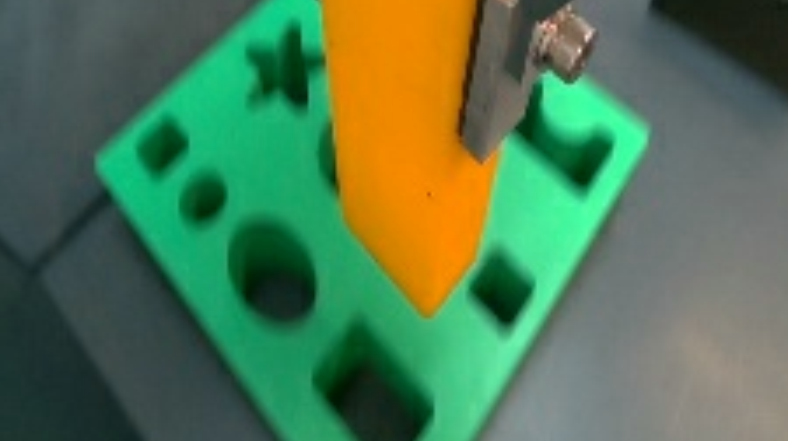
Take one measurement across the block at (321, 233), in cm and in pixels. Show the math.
Actual span: about 23.9 cm
Opposite edges: (131, 122), (523, 353)
Span in pixels = sqrt((523 - 131)^2 + (353 - 122)^2) = 455 px
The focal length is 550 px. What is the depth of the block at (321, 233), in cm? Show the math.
Distance from the camera = focal length * actual span / span in pixels = 550 * 23.9 / 455 = 28.9 cm
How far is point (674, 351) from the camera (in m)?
0.310
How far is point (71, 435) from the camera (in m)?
0.251
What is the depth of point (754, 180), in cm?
35.8
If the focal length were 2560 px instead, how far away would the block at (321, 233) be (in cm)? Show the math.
Distance from the camera = focal length * actual span / span in pixels = 2560 * 23.9 / 455 = 134.5 cm
